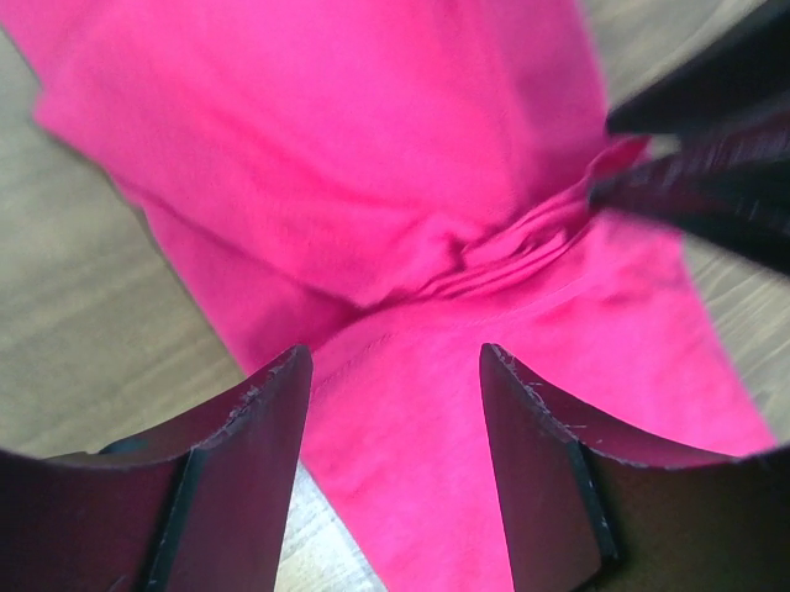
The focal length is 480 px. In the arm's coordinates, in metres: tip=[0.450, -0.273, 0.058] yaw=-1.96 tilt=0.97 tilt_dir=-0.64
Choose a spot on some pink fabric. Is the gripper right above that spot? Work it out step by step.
Pink fabric: at (358, 175)
Spot straight below the gripper: (359, 341)
Offset right in the image ≈ 0.000 m
Offset up in the image ≈ 0.064 m
Image right, in the arm's axes = (cos(yaw), sin(yaw)) = (cos(-1.96), sin(-1.96)) = (-0.379, -0.925)
Image up, in the arm's axes = (-sin(yaw), cos(yaw)) = (0.925, -0.379)
Move = offset right × image right + offset up × image up = 0.000 × (-0.379, -0.925) + 0.064 × (0.925, -0.379) = (0.059, -0.024) m
New position = tip + move = (0.450, -0.273) + (0.059, -0.024) = (0.509, -0.297) m
Length of the move = √(0.059² + (-0.024)²) = 0.064 m
Lined up (within 0.02 m)? 0.064 ≥ 0.02, so no
